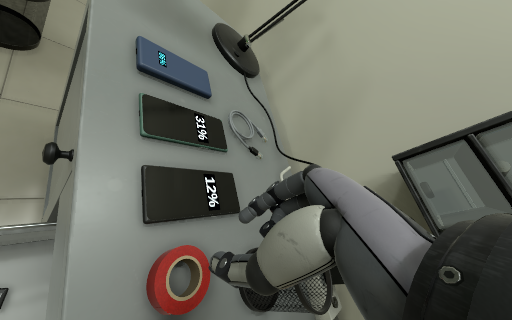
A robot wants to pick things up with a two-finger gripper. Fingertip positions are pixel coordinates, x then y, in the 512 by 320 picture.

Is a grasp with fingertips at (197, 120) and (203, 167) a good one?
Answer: No

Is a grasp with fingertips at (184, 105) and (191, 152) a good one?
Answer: Yes

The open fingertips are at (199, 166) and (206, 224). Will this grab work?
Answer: Yes

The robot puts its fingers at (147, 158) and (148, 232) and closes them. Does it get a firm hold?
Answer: No

